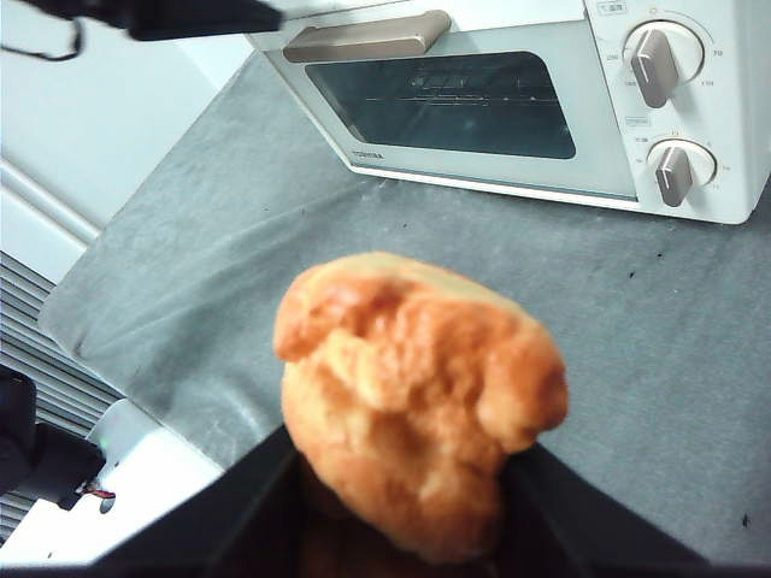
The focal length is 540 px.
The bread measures 0.043 m across.
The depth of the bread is 0.081 m.
